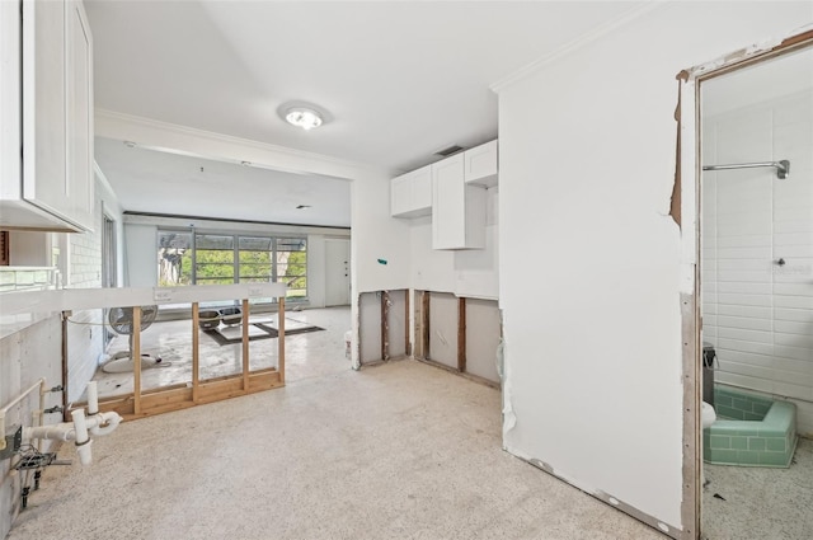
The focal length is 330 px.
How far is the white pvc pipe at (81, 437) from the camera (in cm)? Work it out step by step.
Edges: (75, 410), (89, 464)
Actual span ~ 24.4 cm
Apparent span = sqrt((89 - 75)**2 + (464 - 410)**2) = 56 px
Depth = focal length * actual span / apparent span = 330 * 24.4 / 56 = 143.8 cm
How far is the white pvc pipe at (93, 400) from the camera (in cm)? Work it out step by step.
Edges: (91, 380), (93, 415)
Actual span ~ 16.9 cm
Apparent span = sqrt((93 - 91)**2 + (415 - 380)**2) = 35 px
Depth = focal length * actual span / apparent span = 330 * 16.9 / 35 = 159.3 cm
